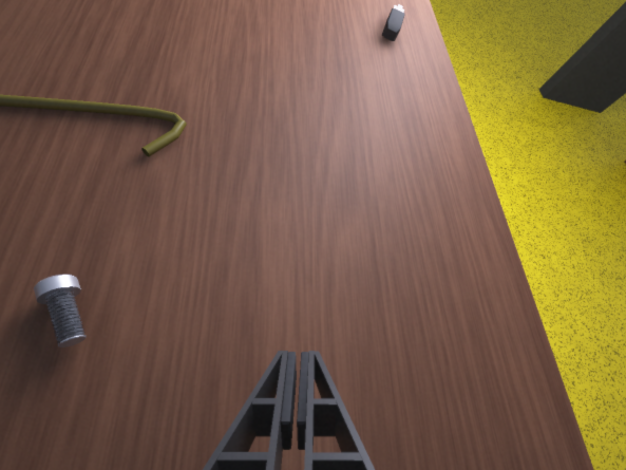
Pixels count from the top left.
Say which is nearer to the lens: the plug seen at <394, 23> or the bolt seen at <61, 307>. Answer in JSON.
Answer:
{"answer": "bolt"}
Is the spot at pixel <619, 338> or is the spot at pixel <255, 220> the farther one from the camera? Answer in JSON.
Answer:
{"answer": "spot at pixel <619, 338>"}
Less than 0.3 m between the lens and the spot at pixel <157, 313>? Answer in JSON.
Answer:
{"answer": true}
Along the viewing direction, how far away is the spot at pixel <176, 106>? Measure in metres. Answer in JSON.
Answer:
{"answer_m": 0.227}
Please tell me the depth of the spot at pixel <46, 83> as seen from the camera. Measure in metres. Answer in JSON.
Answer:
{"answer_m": 0.208}
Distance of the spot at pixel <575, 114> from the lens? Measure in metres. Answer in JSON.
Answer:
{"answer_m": 1.750}
